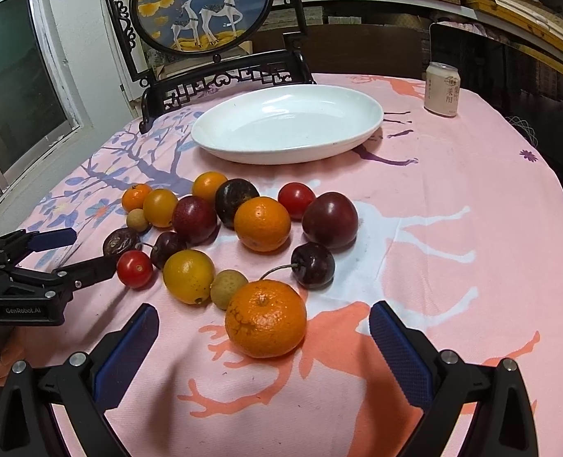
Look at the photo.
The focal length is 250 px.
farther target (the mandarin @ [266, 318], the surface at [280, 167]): the surface at [280, 167]
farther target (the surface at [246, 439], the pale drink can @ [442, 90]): the pale drink can @ [442, 90]
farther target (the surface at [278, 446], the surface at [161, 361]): the surface at [161, 361]
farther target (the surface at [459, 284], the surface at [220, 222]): the surface at [220, 222]
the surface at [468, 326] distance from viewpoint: 12.1 cm
